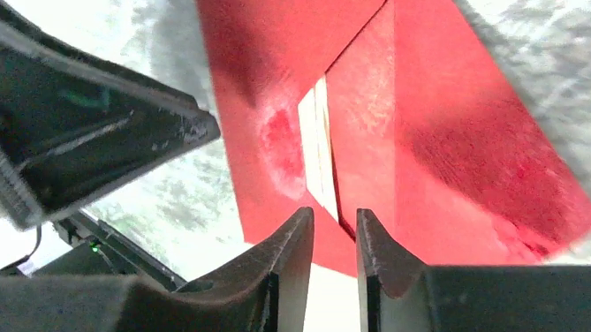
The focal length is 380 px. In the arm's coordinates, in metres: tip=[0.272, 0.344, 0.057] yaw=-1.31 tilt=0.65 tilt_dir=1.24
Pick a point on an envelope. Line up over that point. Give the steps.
Envelope: at (440, 158)
Spot straight below the gripper: (388, 166)
Offset right in the image ≈ 0.025 m
Offset up in the image ≈ 0.014 m
Image right, in the arm's axes = (cos(yaw), sin(yaw)) = (cos(-1.31), sin(-1.31)) = (0.258, -0.966)
Image up, in the arm's axes = (-sin(yaw), cos(yaw)) = (0.966, 0.258)
Move = offset right * image right + offset up * image up = 0.025 * (0.258, -0.966) + 0.014 * (0.966, 0.258) = (0.020, -0.021) m
Goal = tip + move = (0.272, 0.344) + (0.020, -0.021) = (0.292, 0.323) m
Distance to move = sqrt(0.020^2 + (-0.021)^2) = 0.029 m
Lined up to begin with (within 0.02 m)? 0.029 >= 0.02, so no
